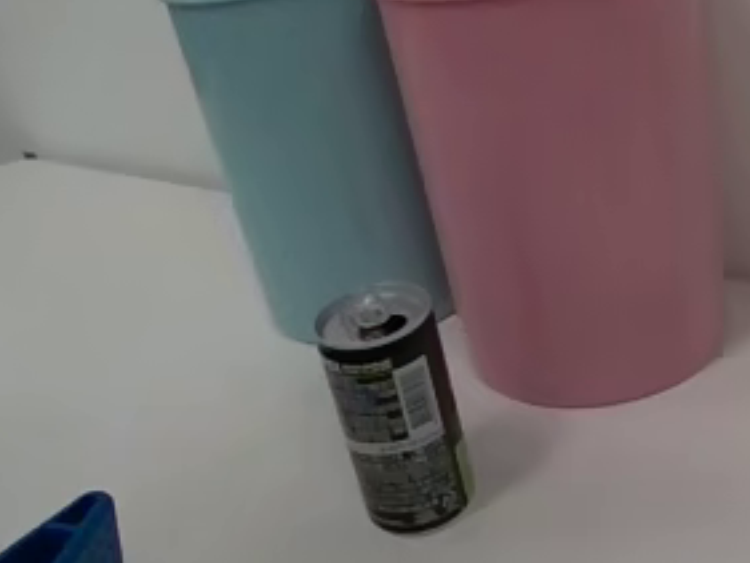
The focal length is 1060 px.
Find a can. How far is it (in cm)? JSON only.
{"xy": [388, 372], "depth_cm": 43.8}
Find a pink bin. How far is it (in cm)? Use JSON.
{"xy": [561, 121], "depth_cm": 47.1}
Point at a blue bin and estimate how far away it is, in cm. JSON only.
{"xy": [294, 76], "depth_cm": 55.7}
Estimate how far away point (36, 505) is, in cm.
54.5
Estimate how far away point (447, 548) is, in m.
0.463
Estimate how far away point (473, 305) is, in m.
0.546
